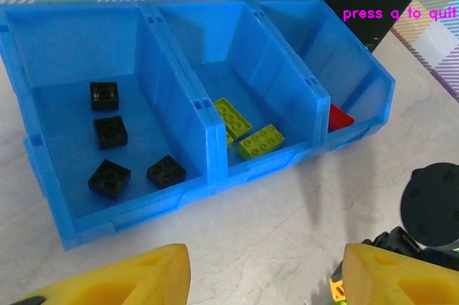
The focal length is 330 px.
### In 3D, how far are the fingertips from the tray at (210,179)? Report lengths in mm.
260 mm.

